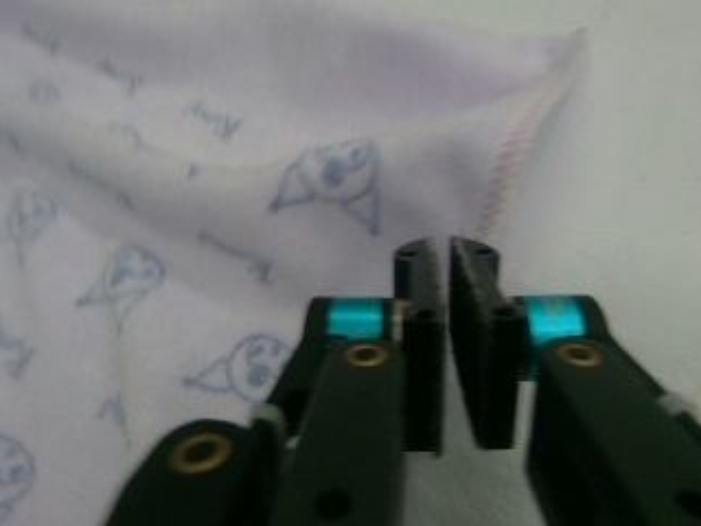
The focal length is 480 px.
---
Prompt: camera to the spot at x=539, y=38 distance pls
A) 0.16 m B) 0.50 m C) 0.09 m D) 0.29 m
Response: A

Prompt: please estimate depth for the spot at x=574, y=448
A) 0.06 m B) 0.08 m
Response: A

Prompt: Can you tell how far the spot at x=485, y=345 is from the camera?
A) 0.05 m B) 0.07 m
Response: B

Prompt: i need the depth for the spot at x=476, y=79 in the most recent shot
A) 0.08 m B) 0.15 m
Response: B

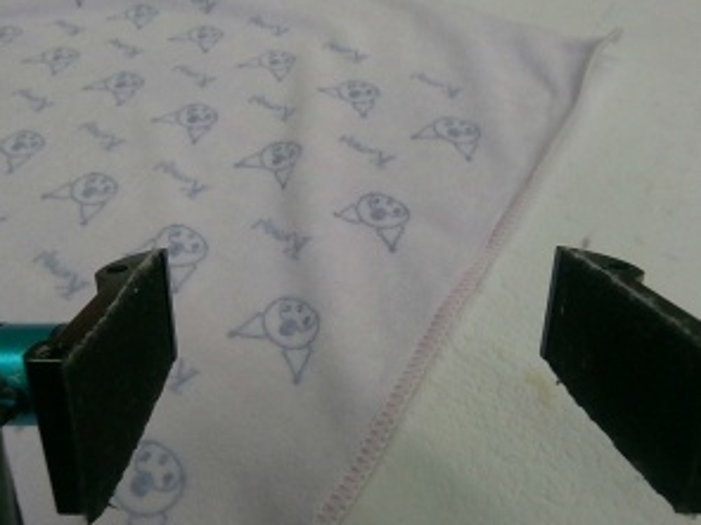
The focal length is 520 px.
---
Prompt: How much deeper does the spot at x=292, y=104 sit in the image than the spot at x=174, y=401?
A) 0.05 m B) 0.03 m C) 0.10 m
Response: C

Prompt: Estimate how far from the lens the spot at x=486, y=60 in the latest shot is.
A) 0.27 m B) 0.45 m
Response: A

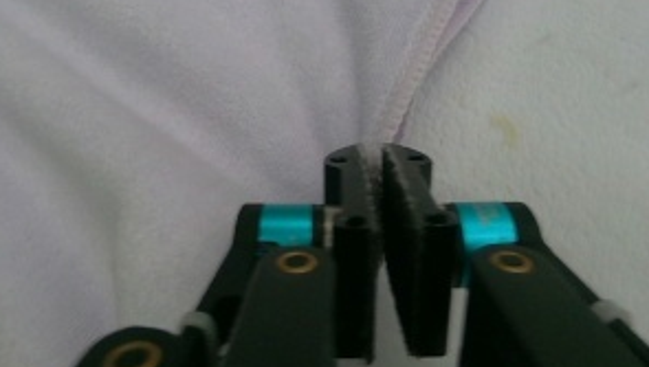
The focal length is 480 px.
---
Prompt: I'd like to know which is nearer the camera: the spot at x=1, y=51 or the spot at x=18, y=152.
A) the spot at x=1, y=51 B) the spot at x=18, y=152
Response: B

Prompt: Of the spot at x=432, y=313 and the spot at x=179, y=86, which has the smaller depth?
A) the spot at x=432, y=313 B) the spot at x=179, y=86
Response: A

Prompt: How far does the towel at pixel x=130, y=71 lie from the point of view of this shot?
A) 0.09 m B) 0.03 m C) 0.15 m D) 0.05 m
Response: C

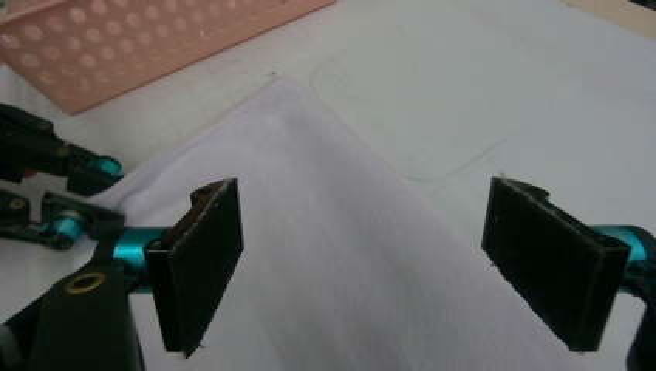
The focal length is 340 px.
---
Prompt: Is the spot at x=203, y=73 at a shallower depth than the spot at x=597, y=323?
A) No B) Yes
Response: A

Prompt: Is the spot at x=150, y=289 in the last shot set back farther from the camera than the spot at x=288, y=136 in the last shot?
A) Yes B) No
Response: B

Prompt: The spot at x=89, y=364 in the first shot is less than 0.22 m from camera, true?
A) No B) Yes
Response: B

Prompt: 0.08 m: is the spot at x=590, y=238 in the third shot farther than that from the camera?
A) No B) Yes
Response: B

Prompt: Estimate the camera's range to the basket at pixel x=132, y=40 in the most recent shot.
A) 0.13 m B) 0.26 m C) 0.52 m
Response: B

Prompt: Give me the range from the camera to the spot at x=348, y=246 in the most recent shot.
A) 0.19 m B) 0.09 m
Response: A

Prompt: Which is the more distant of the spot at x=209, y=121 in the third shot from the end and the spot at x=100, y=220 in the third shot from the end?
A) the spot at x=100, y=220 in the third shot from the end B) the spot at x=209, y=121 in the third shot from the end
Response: B

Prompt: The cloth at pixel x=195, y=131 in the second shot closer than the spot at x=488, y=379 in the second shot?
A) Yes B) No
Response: B

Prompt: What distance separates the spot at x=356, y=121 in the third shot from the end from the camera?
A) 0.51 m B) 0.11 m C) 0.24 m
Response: C

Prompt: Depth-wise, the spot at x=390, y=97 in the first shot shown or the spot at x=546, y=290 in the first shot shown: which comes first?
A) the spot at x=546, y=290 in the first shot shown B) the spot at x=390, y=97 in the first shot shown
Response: A

